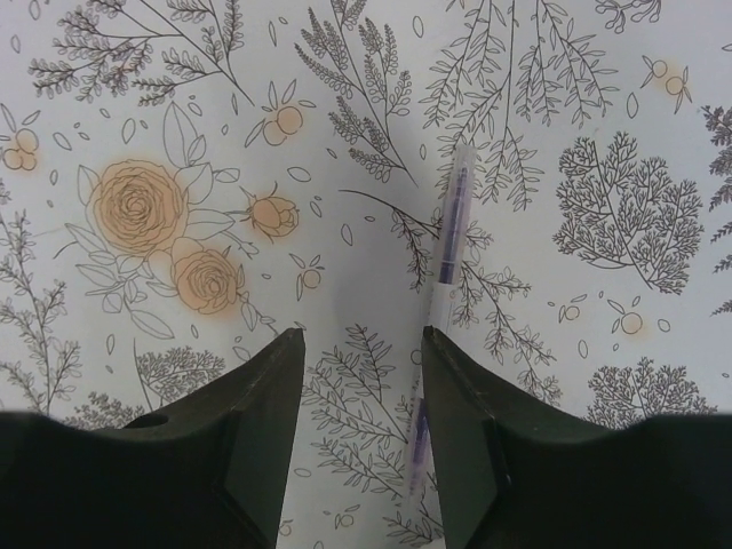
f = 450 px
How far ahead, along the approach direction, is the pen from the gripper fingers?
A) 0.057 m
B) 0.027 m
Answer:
A) 0.057 m
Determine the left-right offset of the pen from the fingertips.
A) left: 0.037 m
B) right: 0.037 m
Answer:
B) right: 0.037 m
